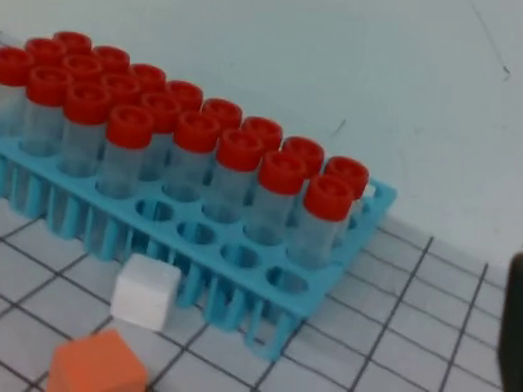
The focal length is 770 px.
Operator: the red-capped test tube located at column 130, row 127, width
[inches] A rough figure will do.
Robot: about 1 inch
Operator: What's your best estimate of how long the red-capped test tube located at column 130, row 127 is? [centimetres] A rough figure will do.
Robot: about 6 centimetres
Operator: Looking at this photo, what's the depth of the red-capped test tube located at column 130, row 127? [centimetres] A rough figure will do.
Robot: about 46 centimetres
